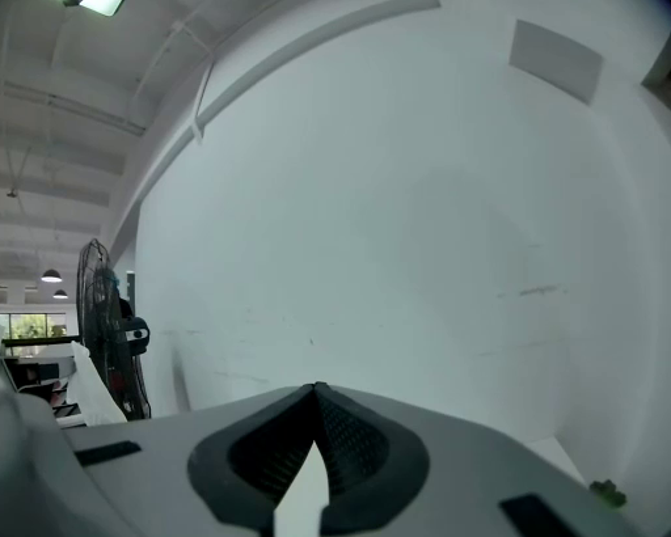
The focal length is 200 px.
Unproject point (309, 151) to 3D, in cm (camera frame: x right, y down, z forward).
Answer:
(-6.4, -31.5, 49.1)

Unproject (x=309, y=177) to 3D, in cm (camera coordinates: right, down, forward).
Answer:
(-6.2, -23.2, 48.1)

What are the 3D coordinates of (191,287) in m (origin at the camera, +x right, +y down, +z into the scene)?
(-0.554, 0.066, 0.654)

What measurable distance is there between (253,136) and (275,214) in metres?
0.35

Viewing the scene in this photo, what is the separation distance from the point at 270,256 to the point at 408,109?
499 millimetres

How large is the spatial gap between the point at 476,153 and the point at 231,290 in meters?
0.70

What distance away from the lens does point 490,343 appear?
0.29m

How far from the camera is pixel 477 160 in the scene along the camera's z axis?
0.33 m

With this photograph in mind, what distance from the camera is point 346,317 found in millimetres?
402

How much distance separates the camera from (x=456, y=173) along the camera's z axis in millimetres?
346

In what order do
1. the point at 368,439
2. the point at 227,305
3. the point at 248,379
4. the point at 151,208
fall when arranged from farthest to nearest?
1. the point at 151,208
2. the point at 227,305
3. the point at 248,379
4. the point at 368,439

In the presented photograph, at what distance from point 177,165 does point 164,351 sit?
103.5 centimetres

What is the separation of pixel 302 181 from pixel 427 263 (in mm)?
360

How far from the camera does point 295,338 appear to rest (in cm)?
44.4

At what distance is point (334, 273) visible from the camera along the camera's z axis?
1.393 ft

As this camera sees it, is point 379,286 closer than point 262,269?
Yes

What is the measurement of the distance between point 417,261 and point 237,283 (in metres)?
0.48

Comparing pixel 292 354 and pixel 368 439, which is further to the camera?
pixel 292 354

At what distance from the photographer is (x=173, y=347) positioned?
0.69 m

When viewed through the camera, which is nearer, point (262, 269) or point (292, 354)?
point (292, 354)

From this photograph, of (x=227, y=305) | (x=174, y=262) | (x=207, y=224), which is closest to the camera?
(x=227, y=305)

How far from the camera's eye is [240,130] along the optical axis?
0.65m

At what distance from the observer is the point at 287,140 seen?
0.53 meters
